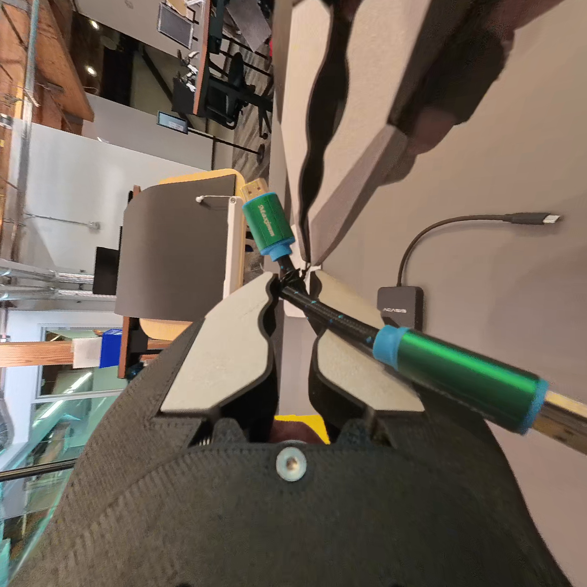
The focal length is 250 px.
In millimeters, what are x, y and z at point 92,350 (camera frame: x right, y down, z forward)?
(-1206, 340, 1477)

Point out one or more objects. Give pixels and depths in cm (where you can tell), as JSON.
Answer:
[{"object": "grey table", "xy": [476, 158], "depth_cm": 25.0}, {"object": "loose plug", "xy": [551, 219], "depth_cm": 19.2}, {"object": "black braided HDMI cable", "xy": [330, 317]}, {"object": "dark grey switch", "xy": [400, 302], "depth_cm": 30.7}, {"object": "chair", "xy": [175, 253], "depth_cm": 50.3}]

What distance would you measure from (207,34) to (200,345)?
256.3cm

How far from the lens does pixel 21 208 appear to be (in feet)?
11.21

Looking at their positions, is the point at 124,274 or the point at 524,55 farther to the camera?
the point at 124,274

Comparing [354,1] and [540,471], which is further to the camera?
[540,471]

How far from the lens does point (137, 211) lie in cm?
57.7

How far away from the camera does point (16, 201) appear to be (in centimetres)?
328.7

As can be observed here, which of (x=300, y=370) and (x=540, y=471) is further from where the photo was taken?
(x=300, y=370)

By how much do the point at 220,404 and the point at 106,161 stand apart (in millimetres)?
5349

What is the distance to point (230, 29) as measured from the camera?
2949 mm

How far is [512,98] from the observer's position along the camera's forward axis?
8.91 inches

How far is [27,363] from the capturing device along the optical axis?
2.12 meters

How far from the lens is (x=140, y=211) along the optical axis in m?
0.57

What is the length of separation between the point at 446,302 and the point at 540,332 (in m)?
0.08

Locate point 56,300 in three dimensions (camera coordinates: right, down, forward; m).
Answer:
(-3.492, 0.101, 3.632)

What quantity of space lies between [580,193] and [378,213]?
206mm

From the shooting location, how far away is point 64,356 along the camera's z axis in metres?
2.23
